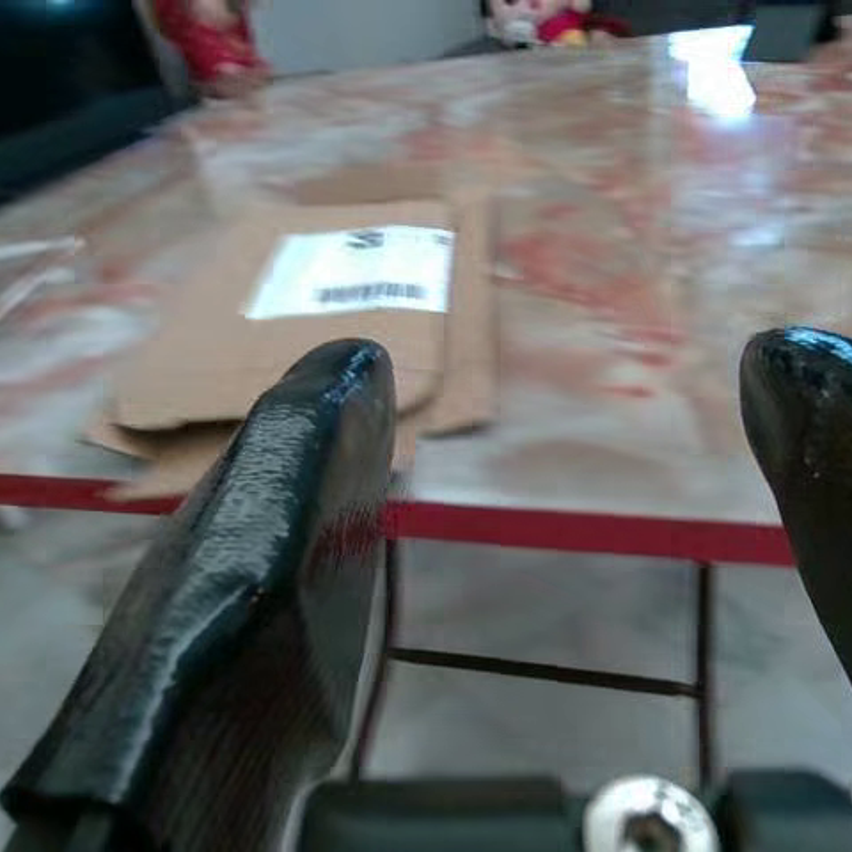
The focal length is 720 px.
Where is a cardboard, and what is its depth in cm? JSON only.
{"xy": [194, 380], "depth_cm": 28.8}
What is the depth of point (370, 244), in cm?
36.8
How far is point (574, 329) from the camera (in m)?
0.31
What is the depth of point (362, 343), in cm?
9.4
